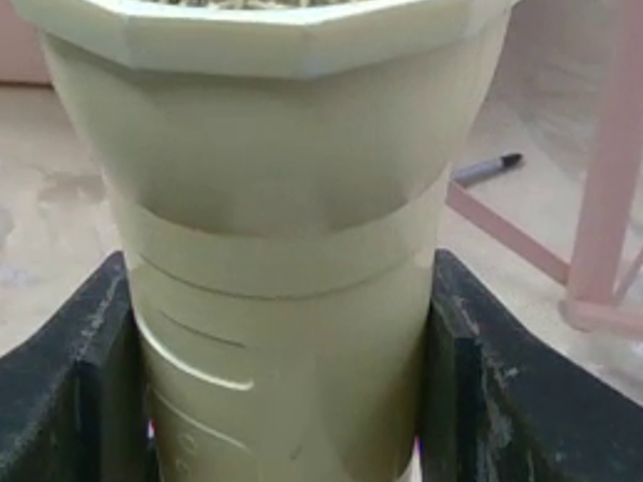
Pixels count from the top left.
Measured from the camera, the point at (319,326) is 10.6cm away.
The distance from the point at (217,115) to the point at (448,363) is 3.9cm.
Seen from the camera, of the point at (567,103) and the point at (68,403) the further one is the point at (567,103).
The point at (448,363) is farther from the camera than the point at (217,115) by 2.5cm.
The real-world distance between the point at (319,326) and the point at (142,321) is approximately 2.0cm.
